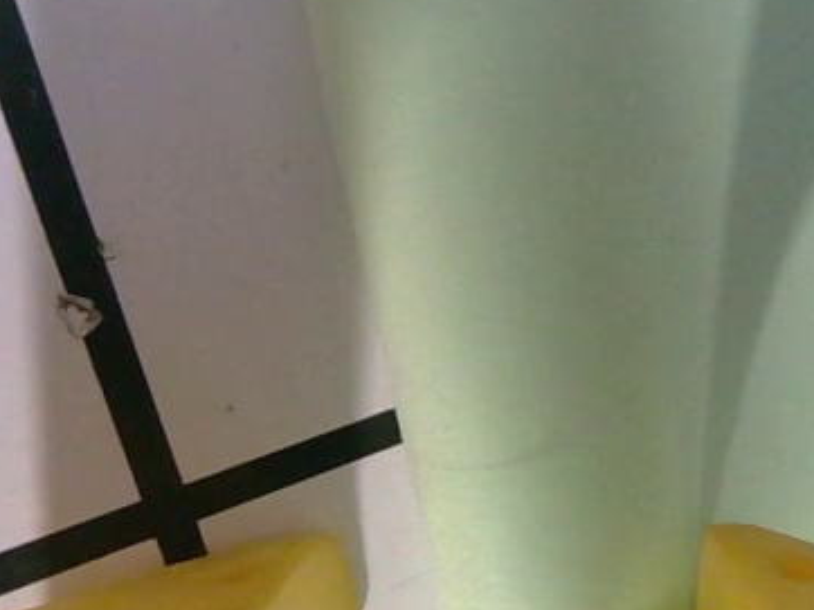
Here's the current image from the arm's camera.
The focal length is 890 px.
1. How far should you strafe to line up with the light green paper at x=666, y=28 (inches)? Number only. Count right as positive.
0.7
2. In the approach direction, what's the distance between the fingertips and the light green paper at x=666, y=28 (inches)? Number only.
1.1
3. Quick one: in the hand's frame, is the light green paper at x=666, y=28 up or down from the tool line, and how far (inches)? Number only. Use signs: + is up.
2.0
